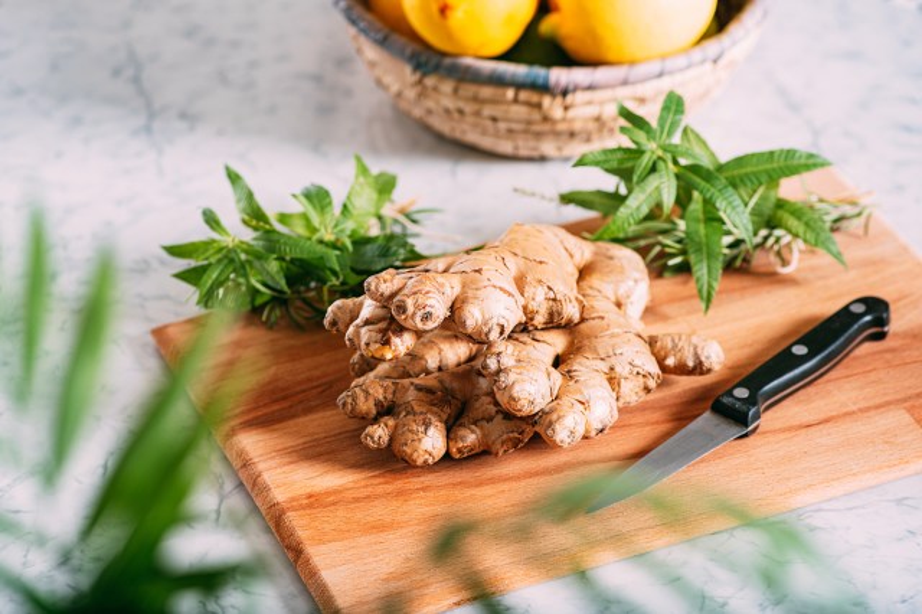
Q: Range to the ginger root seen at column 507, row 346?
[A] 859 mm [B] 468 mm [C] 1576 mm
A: [A]
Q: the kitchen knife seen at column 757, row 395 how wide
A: 18 mm.
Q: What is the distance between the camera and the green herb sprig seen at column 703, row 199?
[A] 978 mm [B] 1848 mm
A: [A]
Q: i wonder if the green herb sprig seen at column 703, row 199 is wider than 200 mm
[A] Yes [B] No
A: [B]
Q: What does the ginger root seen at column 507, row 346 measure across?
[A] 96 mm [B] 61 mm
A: [A]
